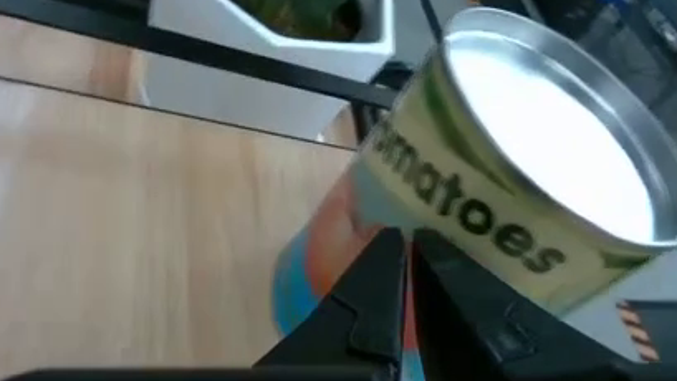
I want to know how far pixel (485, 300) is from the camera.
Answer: 7.4 centimeters
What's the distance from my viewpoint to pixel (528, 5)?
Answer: 302.9 centimeters
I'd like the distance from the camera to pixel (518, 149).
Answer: 11.7 centimeters
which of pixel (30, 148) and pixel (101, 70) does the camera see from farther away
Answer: pixel (101, 70)
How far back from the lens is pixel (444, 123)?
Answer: 11.3 centimeters
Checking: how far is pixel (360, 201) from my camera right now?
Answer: 13.9 centimeters
